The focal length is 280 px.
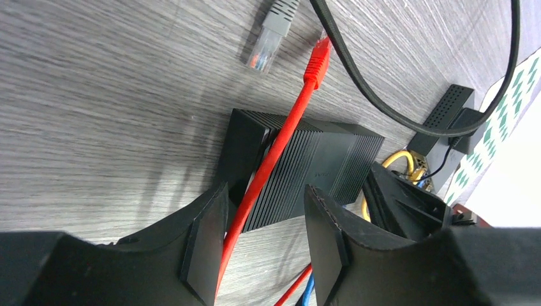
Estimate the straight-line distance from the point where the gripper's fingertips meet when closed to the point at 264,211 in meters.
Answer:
0.019

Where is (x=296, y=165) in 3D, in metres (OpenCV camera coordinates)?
(0.016, 0.007, 0.163)

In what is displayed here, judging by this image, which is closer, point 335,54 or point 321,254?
point 321,254

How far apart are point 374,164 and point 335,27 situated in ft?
0.496

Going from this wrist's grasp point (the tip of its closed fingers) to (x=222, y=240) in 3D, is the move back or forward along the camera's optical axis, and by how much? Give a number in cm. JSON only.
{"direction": "back", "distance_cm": 2.5}

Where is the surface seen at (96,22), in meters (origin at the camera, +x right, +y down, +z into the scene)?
(-0.064, -0.048, 0.101)

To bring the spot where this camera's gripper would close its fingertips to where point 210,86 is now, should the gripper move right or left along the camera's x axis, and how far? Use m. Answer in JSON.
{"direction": "left", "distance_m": 0.028}

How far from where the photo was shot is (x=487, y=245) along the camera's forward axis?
1.28 inches

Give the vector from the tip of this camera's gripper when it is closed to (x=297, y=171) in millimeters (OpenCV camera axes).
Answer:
(19, -7, 17)

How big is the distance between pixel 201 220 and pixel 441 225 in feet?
0.766

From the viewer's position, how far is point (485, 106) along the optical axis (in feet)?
1.571

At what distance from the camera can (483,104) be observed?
0.463m

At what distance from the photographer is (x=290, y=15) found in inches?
5.42

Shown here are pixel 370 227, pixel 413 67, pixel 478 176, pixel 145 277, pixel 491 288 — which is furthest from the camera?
pixel 478 176

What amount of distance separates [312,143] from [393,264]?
121 millimetres

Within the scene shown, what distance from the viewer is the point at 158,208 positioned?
0.155 meters

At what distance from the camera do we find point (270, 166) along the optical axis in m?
0.135

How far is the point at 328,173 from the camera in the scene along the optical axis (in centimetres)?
19.3

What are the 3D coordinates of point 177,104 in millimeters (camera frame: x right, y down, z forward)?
(-46, -24, 134)

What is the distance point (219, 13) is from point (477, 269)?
0.433 ft

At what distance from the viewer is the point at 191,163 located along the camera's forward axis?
0.155m

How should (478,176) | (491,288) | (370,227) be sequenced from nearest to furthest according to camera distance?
(491,288) < (370,227) < (478,176)

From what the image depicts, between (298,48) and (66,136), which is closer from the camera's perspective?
(66,136)

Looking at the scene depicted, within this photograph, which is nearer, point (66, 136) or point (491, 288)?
point (491, 288)

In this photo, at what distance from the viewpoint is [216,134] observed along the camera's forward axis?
15.7 cm

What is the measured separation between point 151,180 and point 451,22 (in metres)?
0.305

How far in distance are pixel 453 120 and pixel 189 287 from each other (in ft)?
1.163
